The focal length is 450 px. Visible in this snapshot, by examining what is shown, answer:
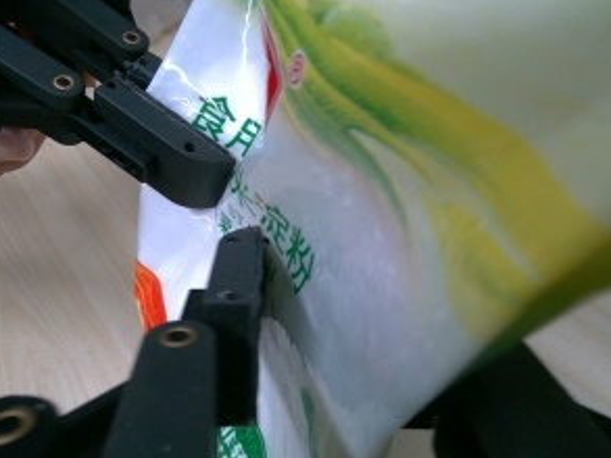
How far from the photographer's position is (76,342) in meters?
0.204

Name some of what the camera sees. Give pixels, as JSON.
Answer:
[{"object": "pouch", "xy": [403, 190]}]

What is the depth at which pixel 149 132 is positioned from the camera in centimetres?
11.5

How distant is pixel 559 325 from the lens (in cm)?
17.5

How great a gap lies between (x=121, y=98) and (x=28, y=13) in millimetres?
52

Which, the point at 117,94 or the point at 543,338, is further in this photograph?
the point at 543,338

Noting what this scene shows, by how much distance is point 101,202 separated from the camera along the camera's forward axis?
0.255m

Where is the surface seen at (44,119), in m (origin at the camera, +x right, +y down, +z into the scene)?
(-0.075, -0.032, 0.124)

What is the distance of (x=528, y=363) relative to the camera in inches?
2.58

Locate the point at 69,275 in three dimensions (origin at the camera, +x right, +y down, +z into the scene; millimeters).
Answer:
(-124, 25, 228)

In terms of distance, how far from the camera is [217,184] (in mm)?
123

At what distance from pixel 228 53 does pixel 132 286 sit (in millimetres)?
135

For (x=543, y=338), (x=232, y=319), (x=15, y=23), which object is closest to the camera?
(x=232, y=319)

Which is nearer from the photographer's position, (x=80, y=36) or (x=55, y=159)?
(x=80, y=36)

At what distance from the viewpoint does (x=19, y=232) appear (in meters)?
0.253

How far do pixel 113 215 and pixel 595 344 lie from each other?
0.230 metres

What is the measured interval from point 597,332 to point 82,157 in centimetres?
28.5

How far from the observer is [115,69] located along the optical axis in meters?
0.142
